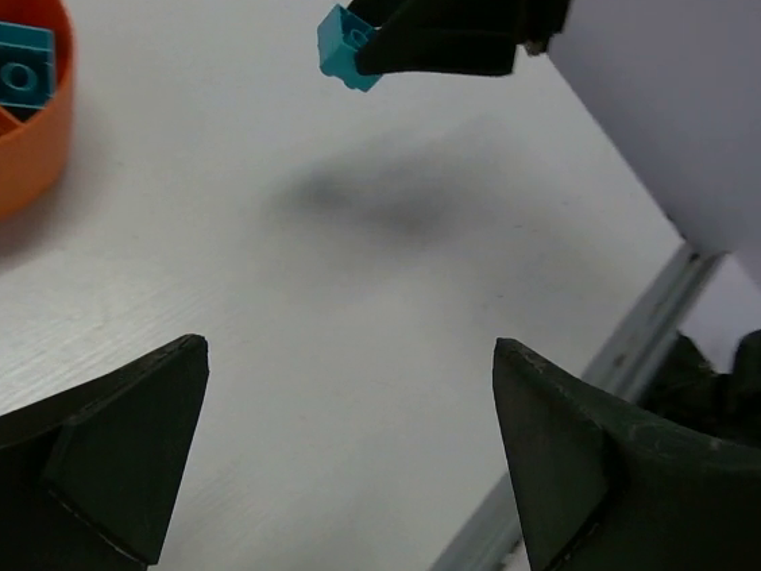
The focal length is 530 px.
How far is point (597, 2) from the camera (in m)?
0.62
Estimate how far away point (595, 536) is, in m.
0.08
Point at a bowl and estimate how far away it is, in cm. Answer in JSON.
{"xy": [19, 161], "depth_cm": 25.7}
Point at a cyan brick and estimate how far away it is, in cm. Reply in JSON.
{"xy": [16, 61], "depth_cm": 27.2}
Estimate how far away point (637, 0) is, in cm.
59.6
